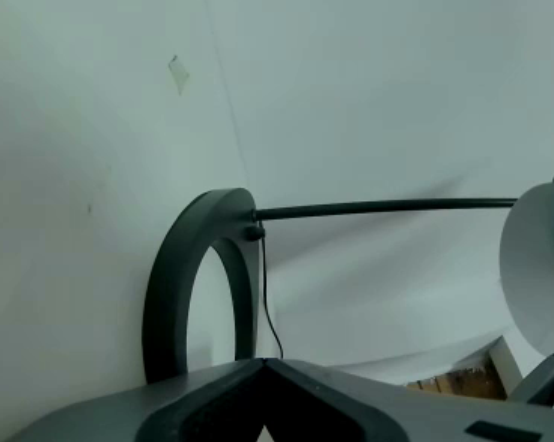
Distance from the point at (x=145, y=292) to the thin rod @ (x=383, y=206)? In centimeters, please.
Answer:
Best guess: 18.6 cm.
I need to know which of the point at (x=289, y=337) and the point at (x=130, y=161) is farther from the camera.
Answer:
The point at (x=289, y=337) is farther.
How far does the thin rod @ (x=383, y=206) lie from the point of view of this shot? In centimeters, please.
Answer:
The camera is 18.9 cm from the thin rod @ (x=383, y=206).
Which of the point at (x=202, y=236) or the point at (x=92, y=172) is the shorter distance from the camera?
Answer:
It's the point at (x=92, y=172).
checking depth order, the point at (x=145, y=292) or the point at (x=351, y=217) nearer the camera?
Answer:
That would be the point at (x=145, y=292).
